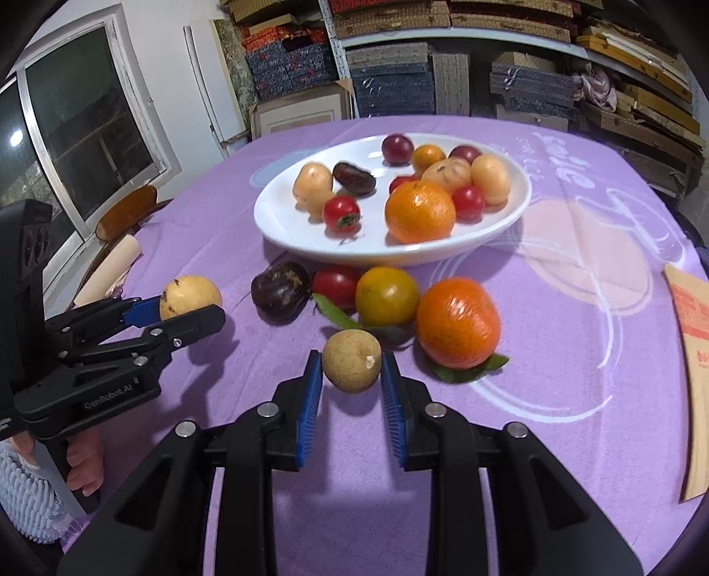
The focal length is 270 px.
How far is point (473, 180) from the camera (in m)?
0.19
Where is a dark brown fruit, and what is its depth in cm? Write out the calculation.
Pixel: (280, 290)
Endpoints: (257, 308), (308, 274)
Apparent size = sqrt((308 - 257)**2 + (308 - 274)**2) = 61 px
Physical size ~ 4.4 cm
Depth = focal length * physical size / apparent size = 270 * 4.4 / 61 = 19.5 cm
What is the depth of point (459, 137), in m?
0.38
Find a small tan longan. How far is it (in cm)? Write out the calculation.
Pixel: (352, 365)
Endpoints: (351, 328), (351, 393)
Apparent size = 393 - 328 = 65 px
Physical size ~ 2.8 cm
Depth = focal length * physical size / apparent size = 270 * 2.8 / 65 = 11.6 cm
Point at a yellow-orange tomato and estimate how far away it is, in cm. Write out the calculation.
Pixel: (387, 295)
Endpoints: (387, 266), (387, 326)
Apparent size = 326 - 266 = 60 px
Physical size ~ 3.3 cm
Depth = focal length * physical size / apparent size = 270 * 3.3 / 60 = 14.8 cm
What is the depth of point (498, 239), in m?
0.20
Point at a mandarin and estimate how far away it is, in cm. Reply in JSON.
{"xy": [457, 322], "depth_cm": 11.7}
